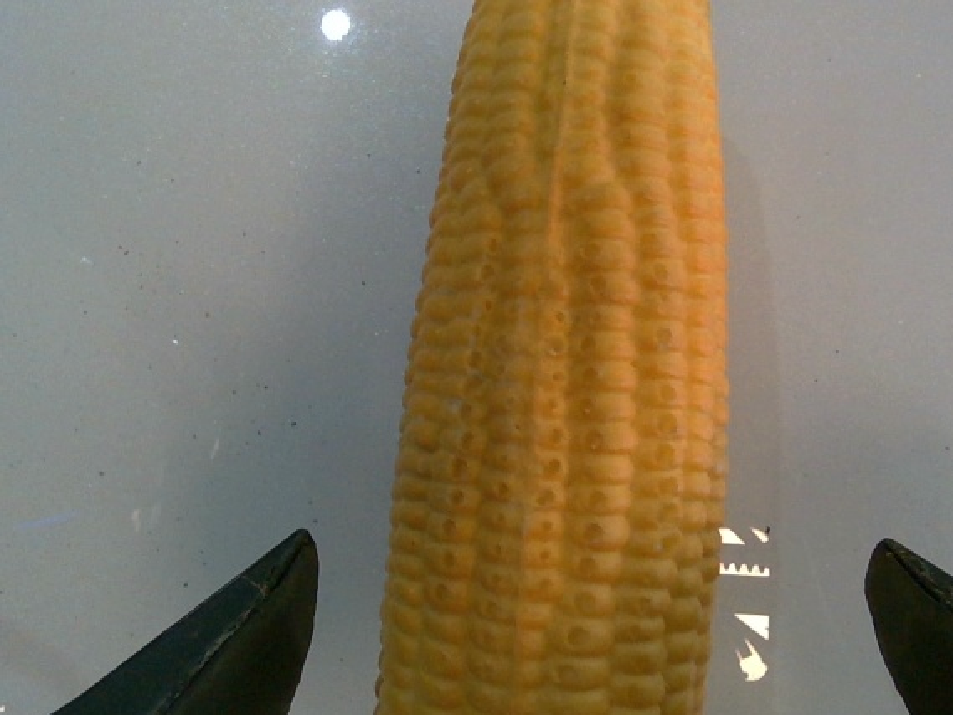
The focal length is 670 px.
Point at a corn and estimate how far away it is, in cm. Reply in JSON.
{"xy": [556, 503], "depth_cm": 8.0}
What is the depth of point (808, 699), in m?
0.125
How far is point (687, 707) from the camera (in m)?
0.085
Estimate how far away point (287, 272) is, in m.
0.138
